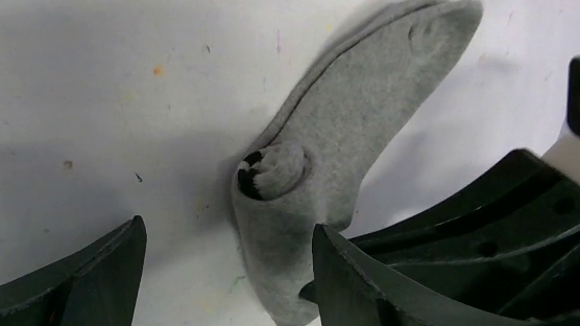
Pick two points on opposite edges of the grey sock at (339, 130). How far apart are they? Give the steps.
True size ≈ 17.1 cm
Edges: (253, 285), (412, 0)
Apparent size = √((412 − 253)² + (285 − 0)²) = 326 px
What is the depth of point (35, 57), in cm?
11.7
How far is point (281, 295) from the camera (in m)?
0.185
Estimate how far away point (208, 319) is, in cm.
19.6
